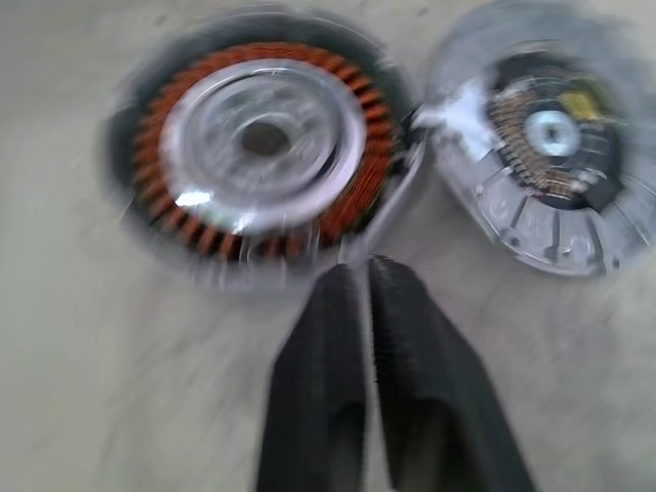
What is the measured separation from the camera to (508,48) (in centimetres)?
14.9

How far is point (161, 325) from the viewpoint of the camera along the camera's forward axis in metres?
0.136

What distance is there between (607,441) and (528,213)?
71mm

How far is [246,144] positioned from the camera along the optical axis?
0.436 feet

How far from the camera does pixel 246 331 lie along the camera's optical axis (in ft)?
0.439

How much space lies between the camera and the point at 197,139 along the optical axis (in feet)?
0.428

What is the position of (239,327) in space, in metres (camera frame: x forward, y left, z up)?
(0.135, 0.028, -0.027)

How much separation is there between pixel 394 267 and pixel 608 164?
0.100 metres

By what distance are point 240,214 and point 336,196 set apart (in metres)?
0.030

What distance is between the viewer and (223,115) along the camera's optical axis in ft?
0.440

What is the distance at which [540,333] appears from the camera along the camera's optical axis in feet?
0.435

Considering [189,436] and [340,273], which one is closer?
[340,273]

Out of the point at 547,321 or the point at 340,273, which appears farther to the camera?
the point at 547,321

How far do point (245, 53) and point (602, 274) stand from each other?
145mm

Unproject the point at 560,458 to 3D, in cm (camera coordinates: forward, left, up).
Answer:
(11.6, -6.9, -6.1)

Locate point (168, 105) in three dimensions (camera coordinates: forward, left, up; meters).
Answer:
(0.135, 0.052, 0.048)

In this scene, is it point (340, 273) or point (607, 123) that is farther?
point (607, 123)

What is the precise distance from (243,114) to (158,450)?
0.109 metres

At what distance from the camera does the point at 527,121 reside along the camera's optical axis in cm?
14.0

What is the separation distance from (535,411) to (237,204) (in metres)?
0.110

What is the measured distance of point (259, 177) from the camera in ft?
0.415
